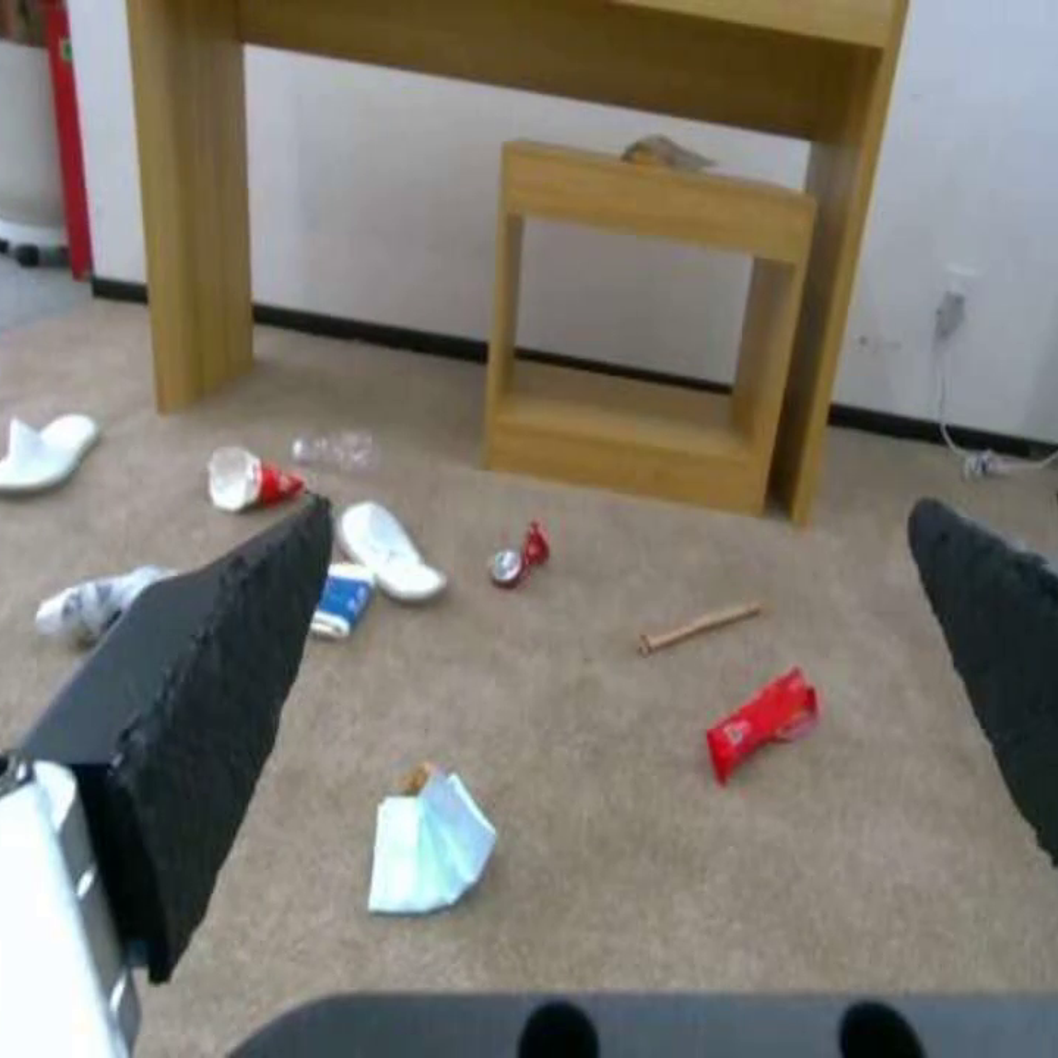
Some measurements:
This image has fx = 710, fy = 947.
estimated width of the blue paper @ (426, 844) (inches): 5
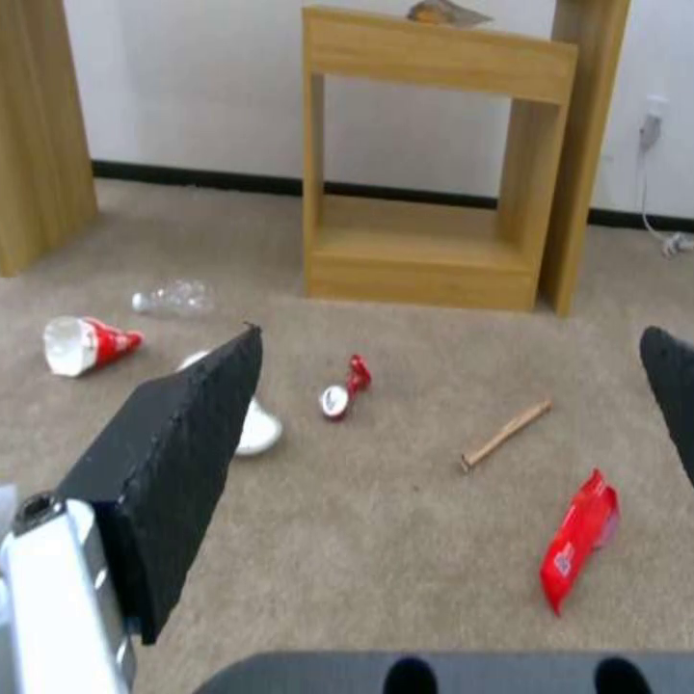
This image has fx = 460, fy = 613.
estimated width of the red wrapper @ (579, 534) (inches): 2
